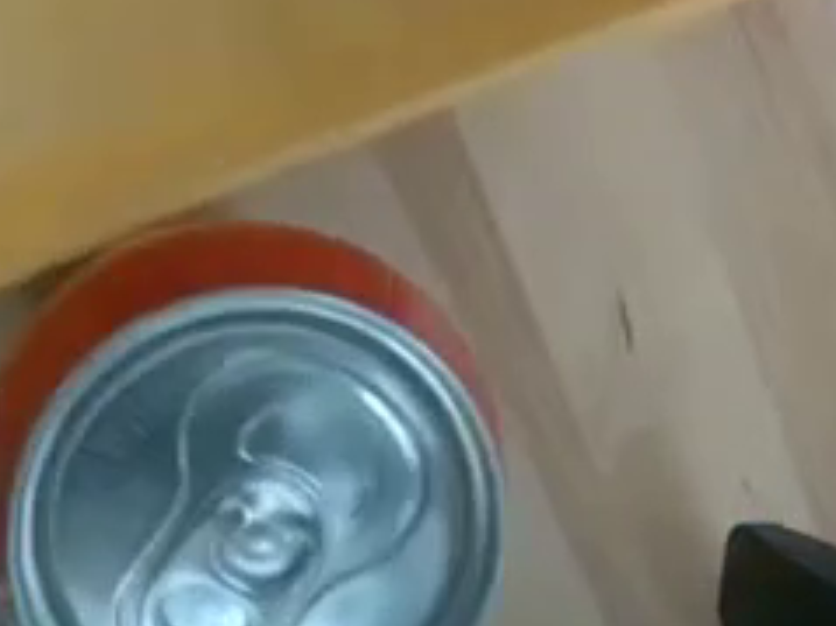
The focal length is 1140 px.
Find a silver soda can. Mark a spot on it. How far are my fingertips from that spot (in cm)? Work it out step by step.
Where the fingertips would meet: at (387, 596), depth ≈ 10.9 cm
Silver soda can: at (236, 438), depth ≈ 12.1 cm
Forward = object depth − fingertip depth = 12.1 − 10.9 = 1.2 cm
Right of the fingertips ≈ -1.5 cm
Down from the fingertips ≈ -1.5 cm
Distance = √(forward² + right² + down²) = √(1.2² + (-1.5)² + (-1.5)²) = 2.4 cm
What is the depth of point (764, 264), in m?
0.260
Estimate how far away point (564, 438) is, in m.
0.262
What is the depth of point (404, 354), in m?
0.122
